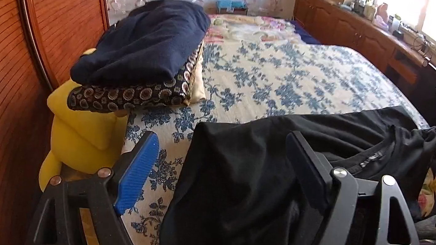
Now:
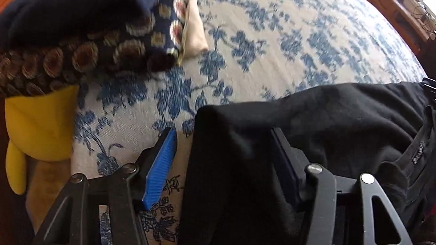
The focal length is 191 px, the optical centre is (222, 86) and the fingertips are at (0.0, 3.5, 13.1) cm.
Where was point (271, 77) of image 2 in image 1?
[242, 113]
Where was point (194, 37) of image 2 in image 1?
[197, 91]
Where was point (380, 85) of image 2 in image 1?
[333, 115]
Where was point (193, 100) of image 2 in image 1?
[195, 124]
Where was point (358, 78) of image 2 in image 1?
[314, 112]
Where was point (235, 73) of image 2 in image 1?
[220, 111]
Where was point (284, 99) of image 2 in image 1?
[247, 123]
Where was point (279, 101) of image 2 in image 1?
[243, 124]
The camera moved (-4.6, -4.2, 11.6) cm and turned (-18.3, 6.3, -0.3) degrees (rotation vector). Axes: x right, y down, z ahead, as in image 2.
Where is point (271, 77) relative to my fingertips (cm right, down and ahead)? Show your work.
Match in image 1: (242, 113)
Lens distortion: small
Corrected for the turn = (242, 113) rotated by (18.3, -6.3, 0.3) degrees = (221, 51)
Disparity in x = 221 − 271 = -50 px
Pixels from centre = 221 − 222 = -1 px
Depth = (focal length × move right − pixels from centre × move ahead) / disparity = (191 × (-4.6) − (-1) × 11.6) / (-50) = (-878.6 − (-11.6)) / (-50) = -867 / (-50) = 17.3 cm
Right of the camera = (x − centre x) × depth / focal length = (271 − 222) × 17.3 / 191 = 4.4 cm
Down from the camera = (y − centre y) × depth / focal length = (77 − 86) × 17.3 / 191 = -0.8 cm
From the fingertips = (right, down, depth) − fingertips = (4.4, -0.8, 17.3) − (0.0, 3.5, 13.1) = (4.4, -4.3, 4.2) cm
Would the fingertips close on that exact spot? no
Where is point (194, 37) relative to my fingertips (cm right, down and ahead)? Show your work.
Match in image 1: (197, 91)
Lens distortion: small
Corrected for the turn = (197, 91) rotated by (18.3, -6.3, 0.3) degrees = (174, 27)
Disparity in x = 174 − 194 = -20 px
Pixels from centre = 174 − 222 = -48 px
Depth = (focal length × move right − pixels from centre × move ahead) / disparity = (191 × (-4.6) − (-48) × 11.6) / (-20) = (-878.6 − (-556.8)) / (-20) = -321.8 / (-20) = 16.1 cm
Right of the camera ≈ -2.5 cm
Down from the camera ≈ -4.3 cm
From the fingertips = (right, down, depth) − fingertips = (-2.5, -4.3, 16.1) − (0.0, 3.5, 13.1) = (-2.5, -7.8, 3.0) cm
Would the fingertips close on that exact spot? no
